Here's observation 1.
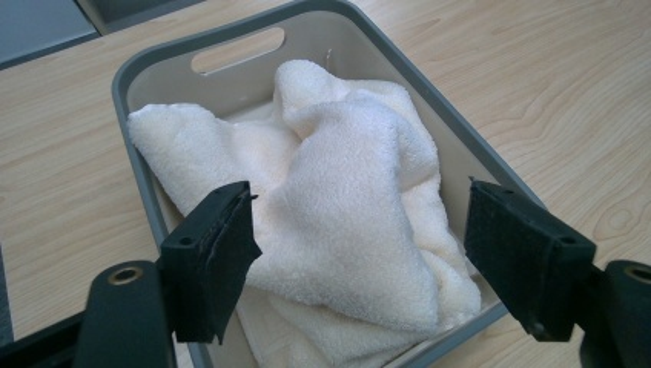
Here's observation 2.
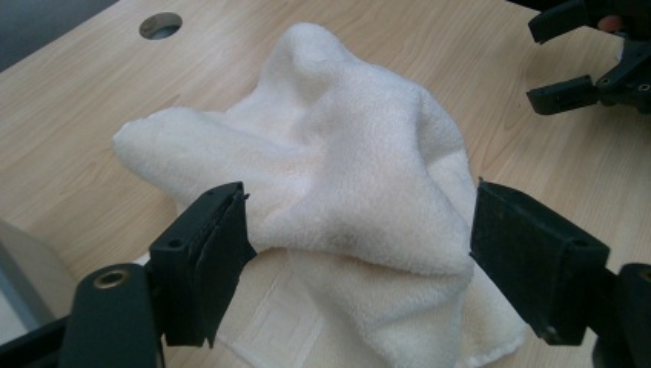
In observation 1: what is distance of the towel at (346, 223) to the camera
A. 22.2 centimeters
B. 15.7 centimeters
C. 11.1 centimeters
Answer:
B
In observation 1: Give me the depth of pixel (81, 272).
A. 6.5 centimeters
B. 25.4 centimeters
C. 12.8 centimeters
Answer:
B
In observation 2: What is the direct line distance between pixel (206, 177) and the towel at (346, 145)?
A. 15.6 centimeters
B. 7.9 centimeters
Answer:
B
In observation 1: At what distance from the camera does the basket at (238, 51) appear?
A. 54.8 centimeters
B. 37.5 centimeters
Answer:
B
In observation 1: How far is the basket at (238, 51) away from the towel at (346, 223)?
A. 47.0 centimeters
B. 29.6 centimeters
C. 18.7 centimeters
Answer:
B
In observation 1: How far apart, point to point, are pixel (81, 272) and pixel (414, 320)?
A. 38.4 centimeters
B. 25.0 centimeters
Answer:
B
